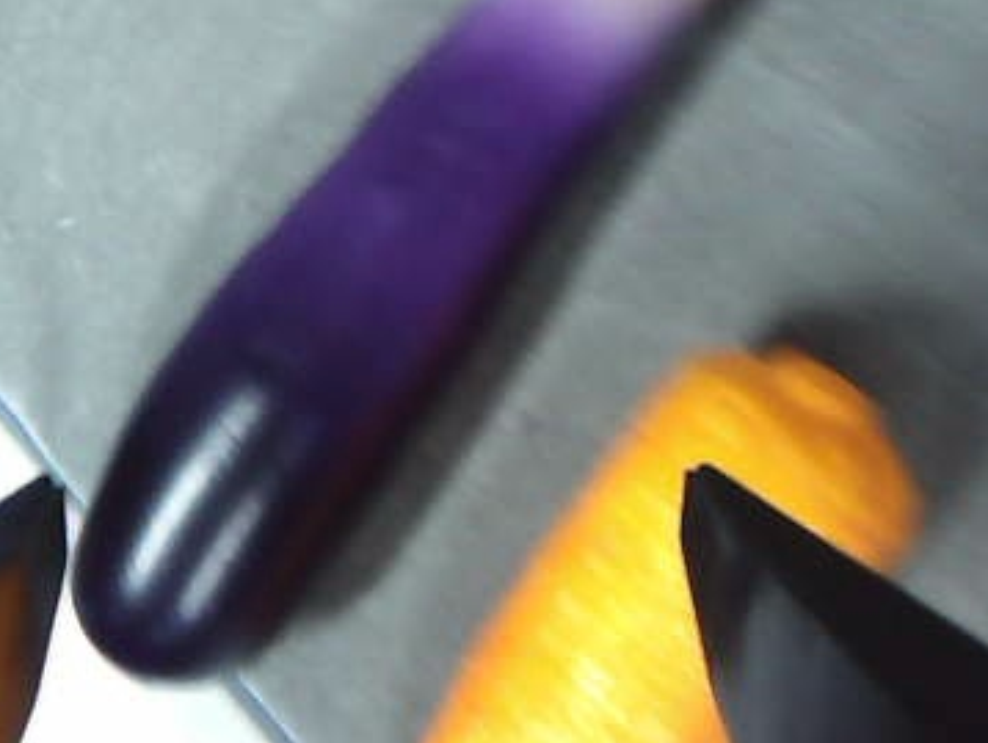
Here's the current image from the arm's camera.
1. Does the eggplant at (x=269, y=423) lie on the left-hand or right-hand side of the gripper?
left
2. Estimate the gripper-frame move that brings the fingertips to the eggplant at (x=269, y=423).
Left 0.020 m, down 0.046 m and forward 0.093 m
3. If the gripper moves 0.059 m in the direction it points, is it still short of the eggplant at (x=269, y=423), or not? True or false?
True
